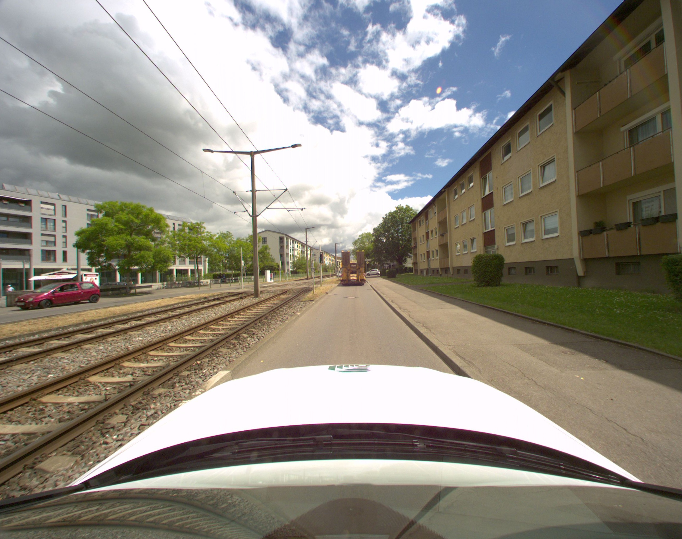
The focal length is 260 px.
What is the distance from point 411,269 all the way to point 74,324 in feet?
173

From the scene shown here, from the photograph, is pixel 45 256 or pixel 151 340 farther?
pixel 45 256

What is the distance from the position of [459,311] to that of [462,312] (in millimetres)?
216

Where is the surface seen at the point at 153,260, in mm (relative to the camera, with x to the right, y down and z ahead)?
(-16075, -644, 21317)

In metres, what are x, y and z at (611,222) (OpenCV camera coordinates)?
(11.46, -1.93, 11.00)

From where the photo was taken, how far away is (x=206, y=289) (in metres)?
27.5

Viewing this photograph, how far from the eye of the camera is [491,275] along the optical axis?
13578 mm

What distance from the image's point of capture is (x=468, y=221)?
23.0m

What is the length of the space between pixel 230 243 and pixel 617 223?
39.0 m

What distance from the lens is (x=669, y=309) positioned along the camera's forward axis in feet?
18.7

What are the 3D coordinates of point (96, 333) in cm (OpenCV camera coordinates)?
(-786, 204, 804)

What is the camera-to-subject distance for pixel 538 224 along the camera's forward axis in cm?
1402

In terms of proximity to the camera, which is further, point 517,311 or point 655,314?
point 517,311

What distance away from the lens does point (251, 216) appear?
17070mm

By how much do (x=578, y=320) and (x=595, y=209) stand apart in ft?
28.5

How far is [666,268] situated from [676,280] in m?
0.30

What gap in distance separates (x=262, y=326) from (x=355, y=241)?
69.2 meters

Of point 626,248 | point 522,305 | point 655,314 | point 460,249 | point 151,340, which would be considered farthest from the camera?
point 460,249

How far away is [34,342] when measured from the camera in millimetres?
6633

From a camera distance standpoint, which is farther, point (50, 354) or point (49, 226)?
point (49, 226)

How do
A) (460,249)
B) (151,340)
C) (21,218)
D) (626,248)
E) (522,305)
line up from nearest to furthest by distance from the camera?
(151,340)
(522,305)
(626,248)
(460,249)
(21,218)

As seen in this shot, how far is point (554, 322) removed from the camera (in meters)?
5.80

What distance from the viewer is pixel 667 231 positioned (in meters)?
8.01
